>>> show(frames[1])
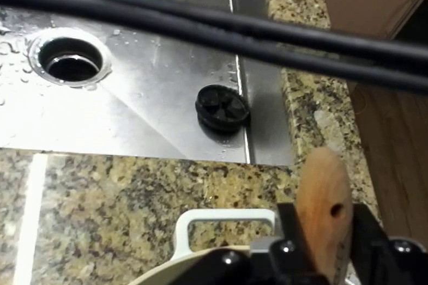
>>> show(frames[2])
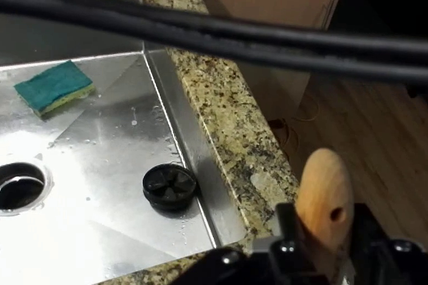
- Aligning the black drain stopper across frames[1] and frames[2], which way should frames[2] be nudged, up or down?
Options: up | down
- up
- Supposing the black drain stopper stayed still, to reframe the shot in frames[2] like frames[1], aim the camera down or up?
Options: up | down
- down
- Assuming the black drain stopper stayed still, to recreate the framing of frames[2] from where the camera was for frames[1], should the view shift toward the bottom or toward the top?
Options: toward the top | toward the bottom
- toward the top
